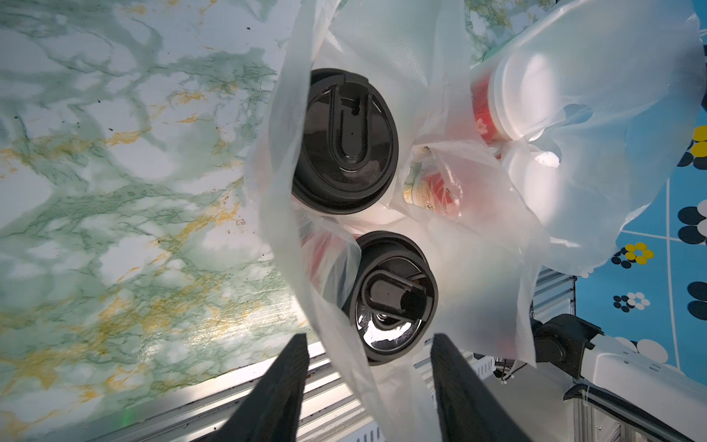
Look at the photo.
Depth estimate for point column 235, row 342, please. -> 285 mm.
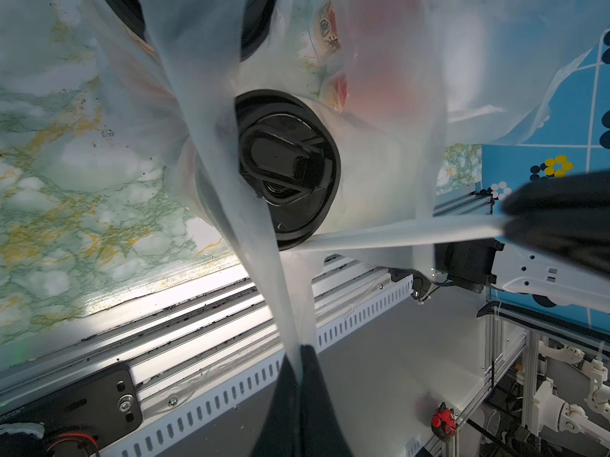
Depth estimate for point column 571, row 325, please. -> 624 mm.
